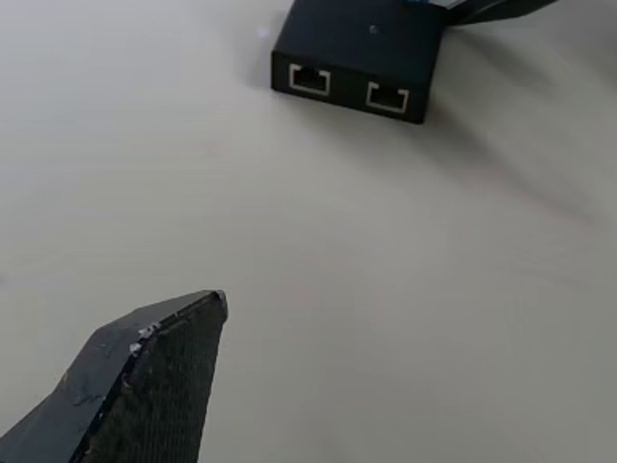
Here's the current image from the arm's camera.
**The spot at pixel <156, 377> further away than the spot at pixel <537, 141>? (Y/N)**
N

**Camera distance of the spot at pixel <322, 122>?**
19.9 centimeters

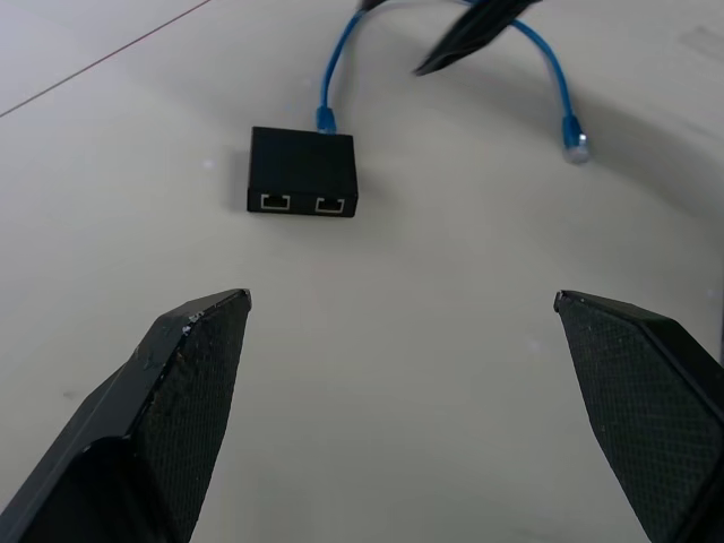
**The spot at pixel <172, 433> further away than the spot at pixel <518, 123>? (Y/N)**
N

**Camera distance of the spot at pixel <605, 442>?**
8.2 centimeters

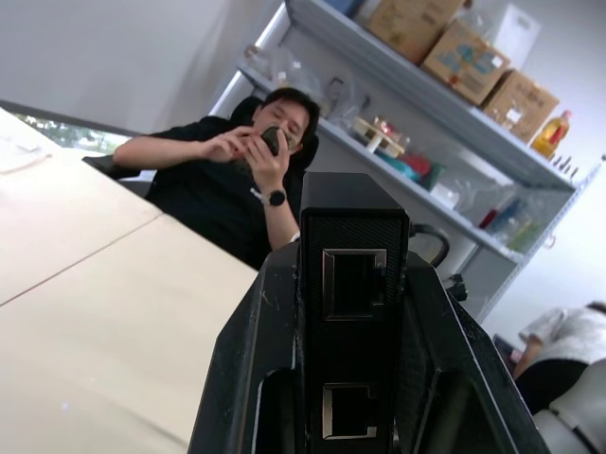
**The spot at pixel <336, 198> further away than the spot at pixel <16, 165>? (Y/N)**
N

**Camera distance of the spot at pixel <357, 211>?**
7.1 centimeters

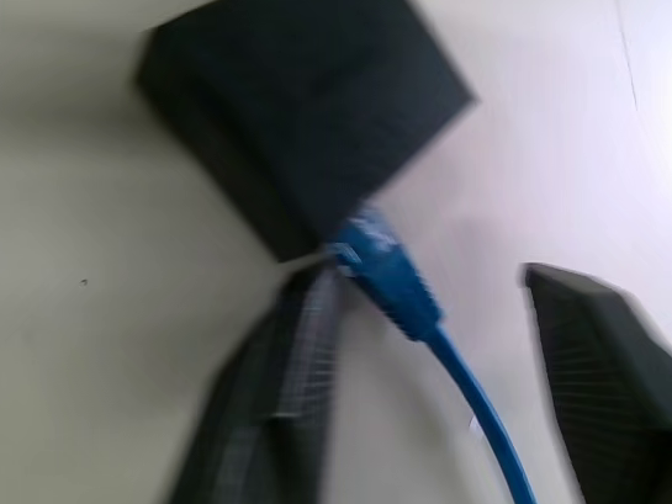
**Camera distance of the spot at pixel <195, 46>?**
7.8 centimeters

